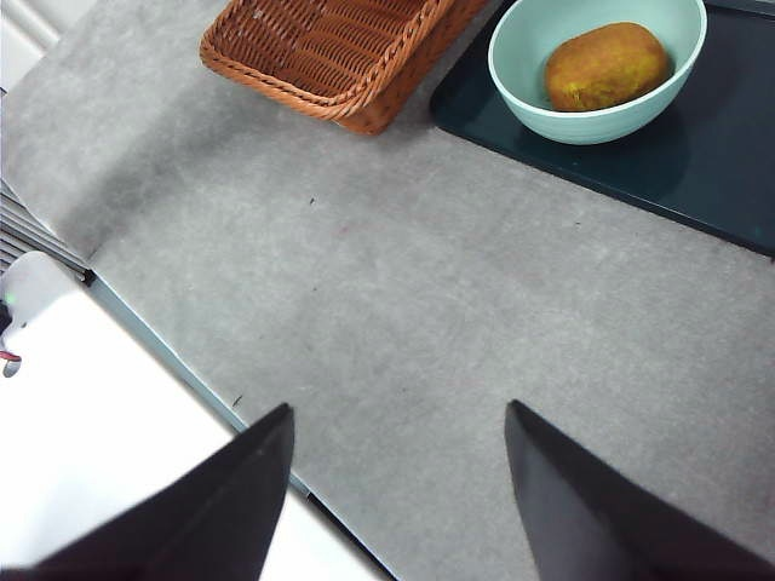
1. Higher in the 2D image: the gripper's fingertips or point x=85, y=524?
In the 2D image, the gripper's fingertips appear higher than point x=85, y=524.
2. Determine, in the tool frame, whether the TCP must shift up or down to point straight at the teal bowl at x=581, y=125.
You'd move up.
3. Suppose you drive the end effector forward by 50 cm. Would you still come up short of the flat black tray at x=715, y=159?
No
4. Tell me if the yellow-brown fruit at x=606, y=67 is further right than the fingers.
Yes
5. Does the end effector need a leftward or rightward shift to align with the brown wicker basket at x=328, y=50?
Left.
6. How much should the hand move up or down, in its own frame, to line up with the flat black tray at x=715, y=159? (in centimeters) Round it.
It's 3 cm up in the gripper's frame.
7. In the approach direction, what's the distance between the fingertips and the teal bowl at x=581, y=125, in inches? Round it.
Approximately 8 in.
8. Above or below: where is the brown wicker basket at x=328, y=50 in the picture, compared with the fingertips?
The brown wicker basket at x=328, y=50 appears above the fingertips in the picture.
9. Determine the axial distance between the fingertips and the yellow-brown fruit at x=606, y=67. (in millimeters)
I'd say 238 mm.
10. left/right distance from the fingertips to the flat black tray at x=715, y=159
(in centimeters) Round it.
Estimate: 19 cm to the right.
